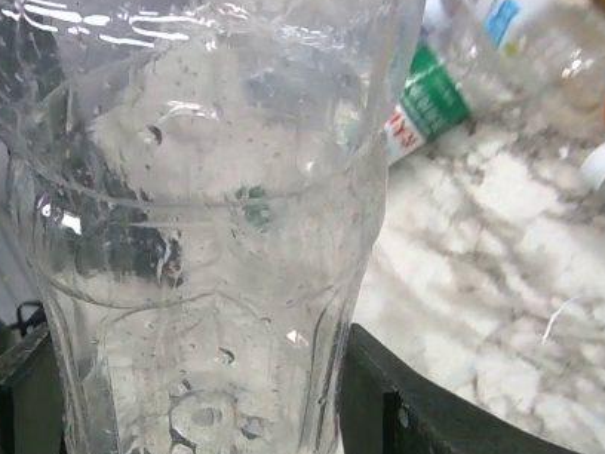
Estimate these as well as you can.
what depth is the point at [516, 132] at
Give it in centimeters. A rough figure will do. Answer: 48 centimeters from the camera.
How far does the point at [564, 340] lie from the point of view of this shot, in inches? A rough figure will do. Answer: It's roughly 16 inches from the lens.
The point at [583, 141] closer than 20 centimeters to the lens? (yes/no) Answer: no
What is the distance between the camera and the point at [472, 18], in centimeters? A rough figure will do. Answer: Looks like 49 centimeters.
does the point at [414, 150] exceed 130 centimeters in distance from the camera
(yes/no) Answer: no
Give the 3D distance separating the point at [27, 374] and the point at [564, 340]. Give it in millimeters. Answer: Best guess: 379 millimeters.
